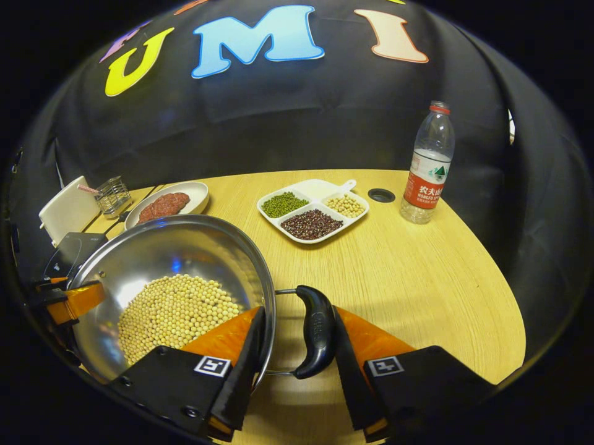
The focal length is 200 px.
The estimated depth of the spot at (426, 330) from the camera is 14.5 cm.
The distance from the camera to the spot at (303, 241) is 26.0 cm.
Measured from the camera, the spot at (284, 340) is 16.2 cm away.
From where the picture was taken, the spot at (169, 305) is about 17.7 cm away.
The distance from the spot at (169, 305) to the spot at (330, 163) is 51.7 cm.
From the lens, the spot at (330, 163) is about 52.5 cm away.
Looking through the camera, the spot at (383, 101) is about 39.3 cm away.
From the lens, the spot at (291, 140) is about 49.0 cm away.
